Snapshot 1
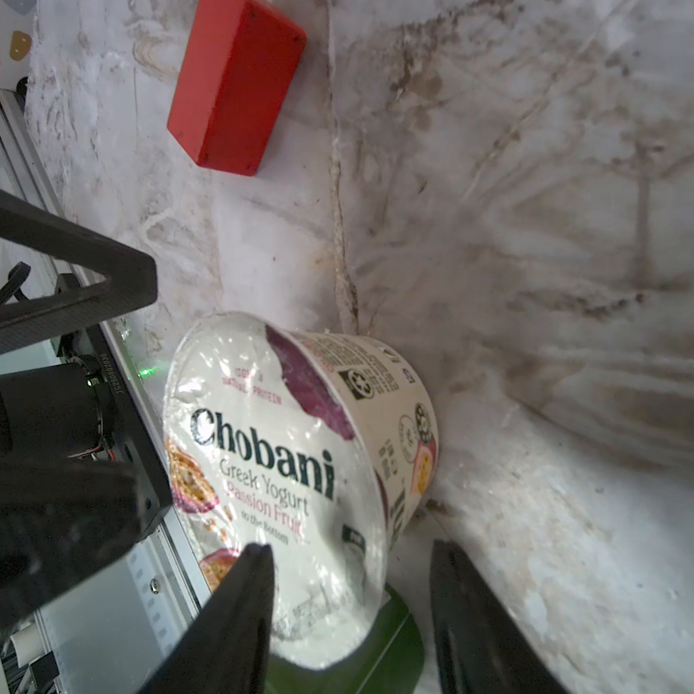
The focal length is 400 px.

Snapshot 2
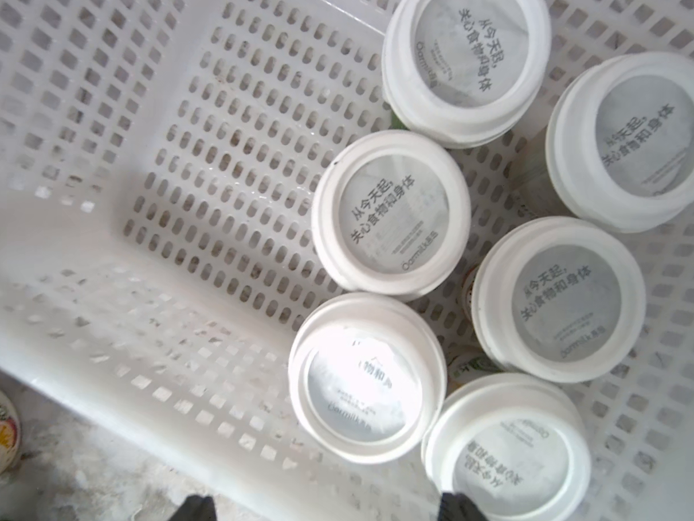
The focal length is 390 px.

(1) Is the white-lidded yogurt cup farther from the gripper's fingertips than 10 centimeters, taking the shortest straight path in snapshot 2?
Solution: No
